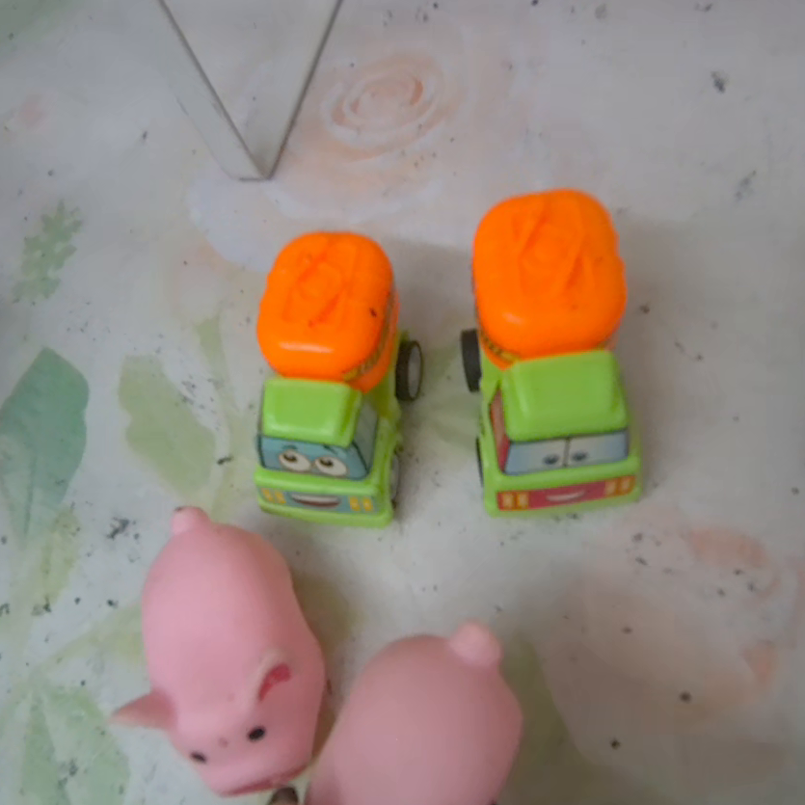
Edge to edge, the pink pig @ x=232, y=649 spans 3 cm.
